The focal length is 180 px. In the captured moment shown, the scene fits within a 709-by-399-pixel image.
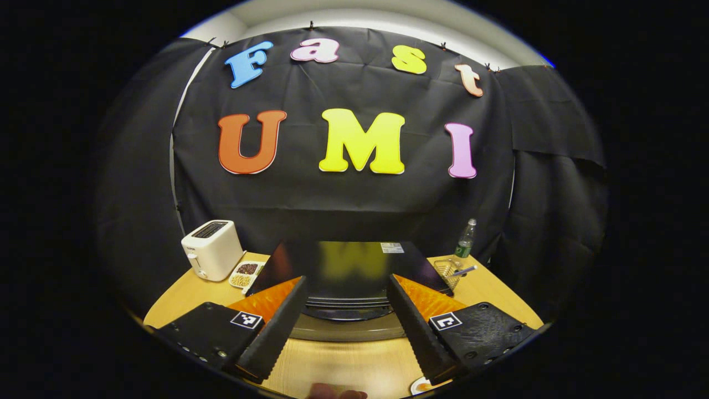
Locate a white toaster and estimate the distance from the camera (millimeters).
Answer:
(210, 249), 366 millimeters

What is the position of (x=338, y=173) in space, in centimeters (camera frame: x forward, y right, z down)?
(70.1, -5.9, -13.8)

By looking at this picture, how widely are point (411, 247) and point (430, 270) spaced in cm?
9.6

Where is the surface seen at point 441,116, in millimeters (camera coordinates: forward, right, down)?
(686, 427, -481)

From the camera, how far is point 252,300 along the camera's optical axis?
0.09m

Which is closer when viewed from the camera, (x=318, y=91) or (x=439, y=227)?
(x=318, y=91)

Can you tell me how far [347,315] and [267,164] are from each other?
669 mm

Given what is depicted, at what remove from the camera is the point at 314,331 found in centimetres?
25.1

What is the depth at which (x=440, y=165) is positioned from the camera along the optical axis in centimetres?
70.9

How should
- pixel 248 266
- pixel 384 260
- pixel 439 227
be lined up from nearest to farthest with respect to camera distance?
pixel 384 260 → pixel 248 266 → pixel 439 227

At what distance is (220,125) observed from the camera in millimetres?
550

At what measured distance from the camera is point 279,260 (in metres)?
0.31

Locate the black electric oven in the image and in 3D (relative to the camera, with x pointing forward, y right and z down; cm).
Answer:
(344, 262), at (32.1, -1.7, 13.0)

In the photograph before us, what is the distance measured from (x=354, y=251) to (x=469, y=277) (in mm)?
478

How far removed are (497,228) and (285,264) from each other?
1.10 m

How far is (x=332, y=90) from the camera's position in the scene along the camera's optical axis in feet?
2.02

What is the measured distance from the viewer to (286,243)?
384 mm

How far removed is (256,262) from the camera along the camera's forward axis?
0.55m

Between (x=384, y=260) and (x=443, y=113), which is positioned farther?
(x=443, y=113)
